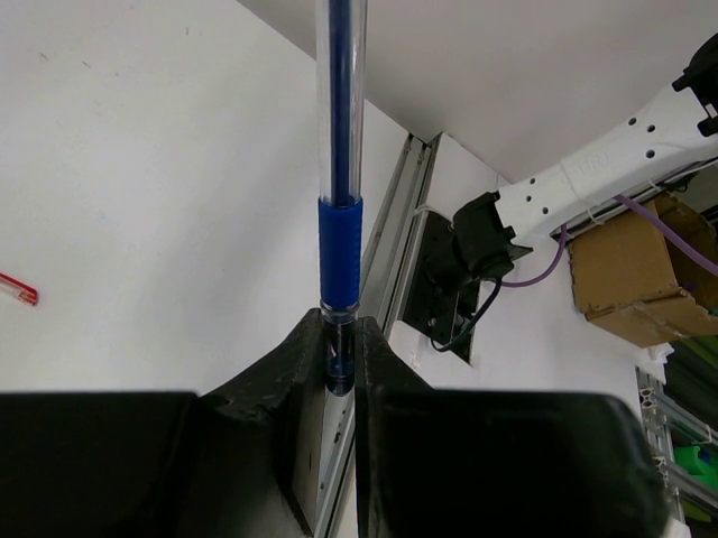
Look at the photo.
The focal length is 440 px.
(1) Tell me the distance from the camera to point x=334, y=324. [cm]
Solution: 12.6
(2) Relative to the camera, is point x=154, y=259 nearer than the pen seen at x=339, y=224? Write 1 for yes and 0 for no.
Solution: 0
(3) Which of point x=202, y=122 and point x=140, y=362 is at the front, depth-wise?
Solution: point x=140, y=362
(4) Give me the depth of point x=163, y=34. [cm]
Solution: 53.7
(5) Between point x=312, y=470 and point x=591, y=117, what's closest to the camera?
Solution: point x=312, y=470
(6) What is the Euclidean distance between point x=312, y=470 and the pen seen at x=339, y=224 in cm?
Solution: 6.3
